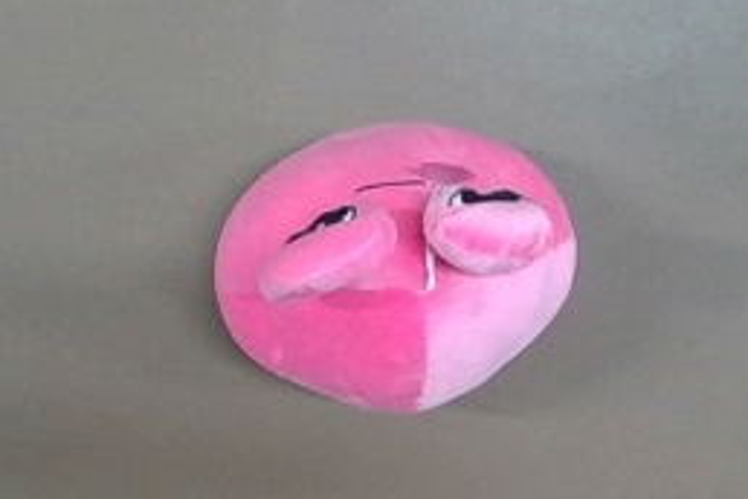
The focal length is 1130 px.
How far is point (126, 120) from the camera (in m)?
0.657
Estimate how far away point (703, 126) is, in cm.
65.2
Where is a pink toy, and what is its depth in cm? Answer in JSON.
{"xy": [395, 259], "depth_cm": 51.9}
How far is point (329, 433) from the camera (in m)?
0.697
